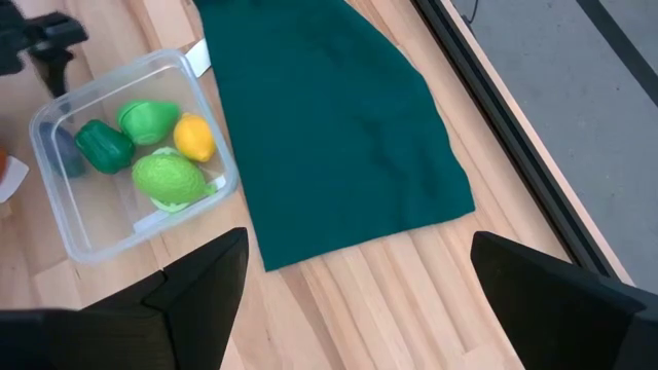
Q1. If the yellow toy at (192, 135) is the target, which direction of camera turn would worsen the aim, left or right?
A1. right

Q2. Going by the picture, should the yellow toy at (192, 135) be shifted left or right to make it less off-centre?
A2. right

